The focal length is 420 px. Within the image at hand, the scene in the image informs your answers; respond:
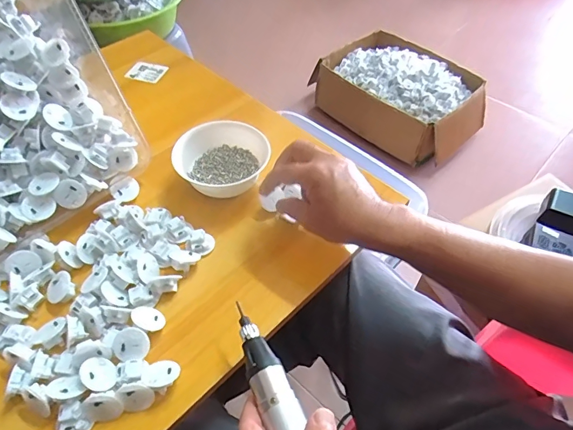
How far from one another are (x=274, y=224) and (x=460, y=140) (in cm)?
90.6

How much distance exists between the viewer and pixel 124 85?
67.0cm

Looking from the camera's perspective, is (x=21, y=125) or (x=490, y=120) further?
(x=490, y=120)

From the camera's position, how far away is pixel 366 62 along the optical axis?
3.956 feet

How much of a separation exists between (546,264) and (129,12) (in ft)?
3.173

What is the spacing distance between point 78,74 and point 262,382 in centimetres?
40.4

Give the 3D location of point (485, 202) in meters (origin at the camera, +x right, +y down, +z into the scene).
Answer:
(0.572, -0.036, 1.186)

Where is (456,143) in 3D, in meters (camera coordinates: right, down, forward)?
(0.497, -0.207, 1.208)

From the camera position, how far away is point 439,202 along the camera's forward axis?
3.923 ft

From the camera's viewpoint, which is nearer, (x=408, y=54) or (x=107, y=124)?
(x=107, y=124)

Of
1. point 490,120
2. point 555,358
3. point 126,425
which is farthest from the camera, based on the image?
point 490,120

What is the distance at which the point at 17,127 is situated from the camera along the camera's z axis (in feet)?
1.506

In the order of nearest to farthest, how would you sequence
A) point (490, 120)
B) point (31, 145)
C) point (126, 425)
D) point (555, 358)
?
point (126, 425) → point (555, 358) → point (31, 145) → point (490, 120)

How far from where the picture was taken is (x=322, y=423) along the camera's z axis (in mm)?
296

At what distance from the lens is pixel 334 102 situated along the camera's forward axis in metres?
1.248

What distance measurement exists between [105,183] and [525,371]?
1.713 ft

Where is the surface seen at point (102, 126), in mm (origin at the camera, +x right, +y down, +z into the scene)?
(-214, -102, 488)

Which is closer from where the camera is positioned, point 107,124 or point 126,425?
point 126,425

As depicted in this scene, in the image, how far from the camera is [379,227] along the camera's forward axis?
0.391m

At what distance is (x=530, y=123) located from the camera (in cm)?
122.4

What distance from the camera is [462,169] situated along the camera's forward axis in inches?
46.09

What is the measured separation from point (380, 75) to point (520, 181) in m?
0.514

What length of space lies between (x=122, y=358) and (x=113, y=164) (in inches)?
9.16
